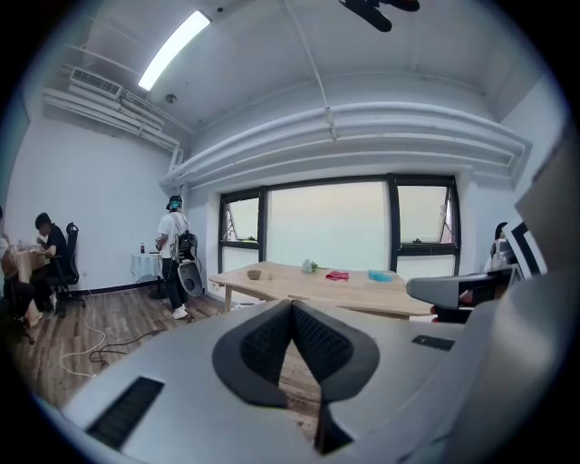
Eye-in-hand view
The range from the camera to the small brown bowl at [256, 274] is 0.94 metres.
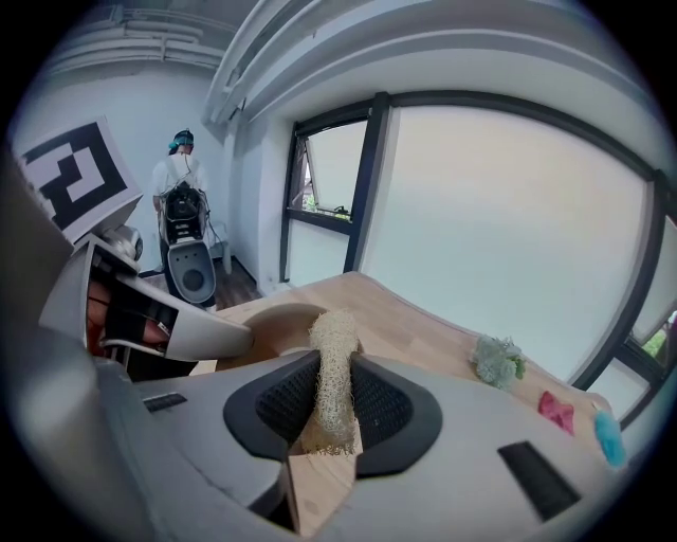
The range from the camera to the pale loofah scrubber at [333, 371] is 0.09 metres.
